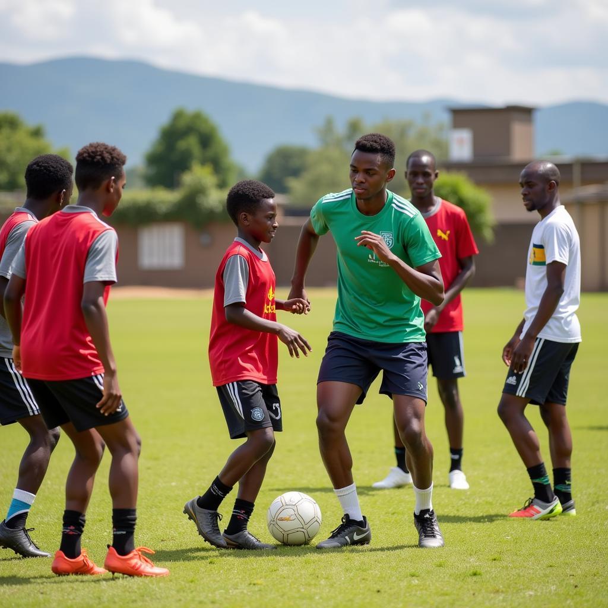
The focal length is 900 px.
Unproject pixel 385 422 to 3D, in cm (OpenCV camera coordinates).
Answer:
(105, 153, 1162)

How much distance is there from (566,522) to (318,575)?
2328 millimetres

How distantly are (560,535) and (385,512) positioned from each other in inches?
54.6

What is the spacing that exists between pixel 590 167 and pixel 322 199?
54358 mm

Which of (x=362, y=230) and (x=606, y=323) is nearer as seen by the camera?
(x=362, y=230)

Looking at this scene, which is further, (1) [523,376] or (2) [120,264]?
(2) [120,264]

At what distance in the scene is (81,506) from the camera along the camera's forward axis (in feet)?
16.7

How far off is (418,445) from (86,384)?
84.9 inches

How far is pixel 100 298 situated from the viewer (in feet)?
15.6

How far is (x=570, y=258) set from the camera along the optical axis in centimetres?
675

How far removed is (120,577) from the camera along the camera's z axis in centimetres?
501

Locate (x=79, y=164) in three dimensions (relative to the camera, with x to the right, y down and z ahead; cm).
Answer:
(-126, -78, 506)

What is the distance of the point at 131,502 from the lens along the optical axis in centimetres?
496

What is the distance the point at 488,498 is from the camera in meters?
7.38

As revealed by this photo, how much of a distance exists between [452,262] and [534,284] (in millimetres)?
1591

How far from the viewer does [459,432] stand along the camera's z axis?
26.7 ft

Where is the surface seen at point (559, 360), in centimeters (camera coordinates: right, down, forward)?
(192, 43, 675)

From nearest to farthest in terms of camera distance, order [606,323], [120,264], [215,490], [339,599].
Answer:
[339,599]
[215,490]
[606,323]
[120,264]

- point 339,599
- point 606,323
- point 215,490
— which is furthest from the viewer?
point 606,323

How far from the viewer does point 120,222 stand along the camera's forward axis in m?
55.9

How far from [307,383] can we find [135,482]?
10.6 meters

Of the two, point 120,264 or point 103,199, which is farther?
point 120,264

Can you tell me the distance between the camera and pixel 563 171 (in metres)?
57.6
